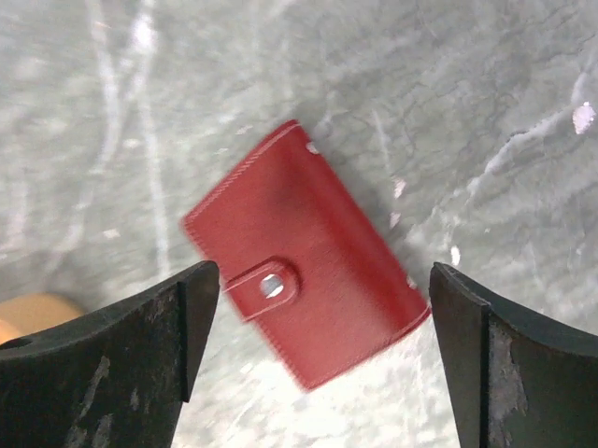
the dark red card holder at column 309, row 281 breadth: 10 centimetres.
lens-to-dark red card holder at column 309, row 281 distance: 18 centimetres.
